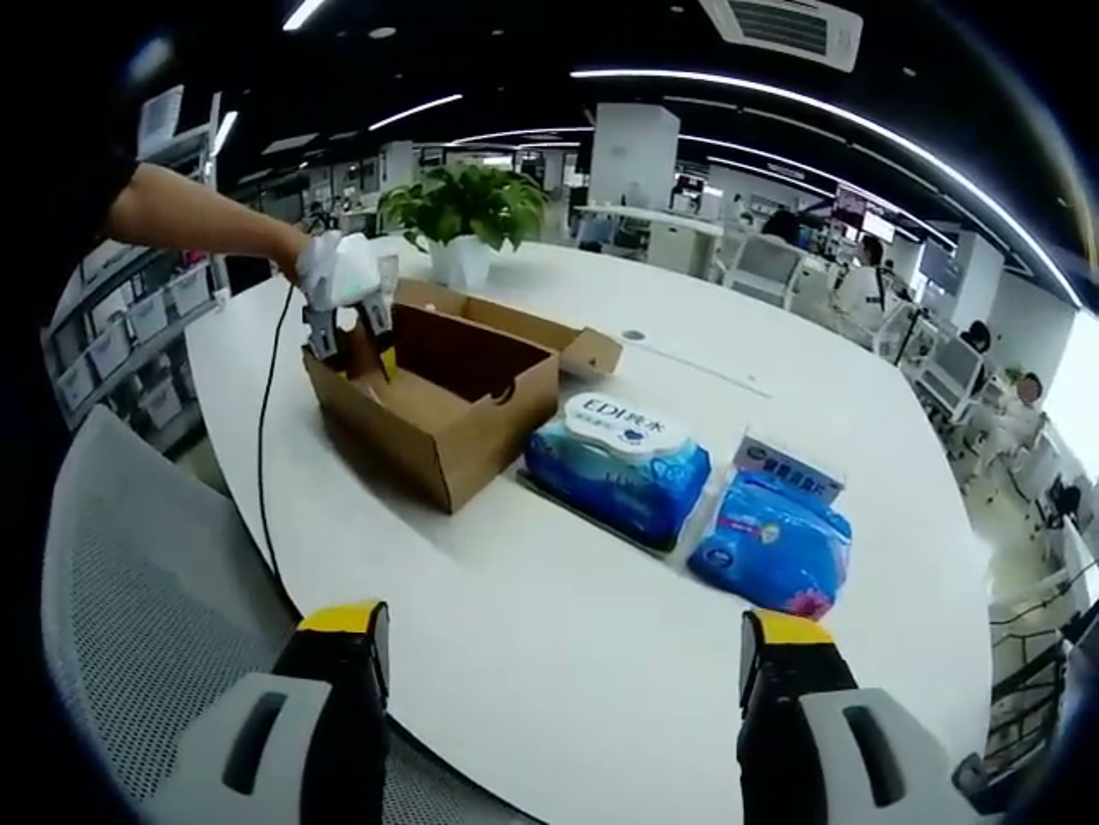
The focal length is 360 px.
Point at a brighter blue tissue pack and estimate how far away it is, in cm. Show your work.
Pixel: (612, 459)
Edge pixels: (544, 424), (695, 503)
Size in pixels = √((695 - 544)² + (503 - 424)²) = 170 px
Real size ≈ 14.0 cm
Distance from the camera = focal length · real size / size in pixels = 360 · 14.0 / 170 = 29.6 cm
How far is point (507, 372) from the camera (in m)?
0.380
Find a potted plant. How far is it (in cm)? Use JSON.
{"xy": [471, 207], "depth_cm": 62.3}
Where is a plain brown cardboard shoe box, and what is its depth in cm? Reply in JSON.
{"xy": [471, 391], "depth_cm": 42.5}
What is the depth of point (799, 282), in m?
2.215
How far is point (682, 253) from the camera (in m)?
2.780
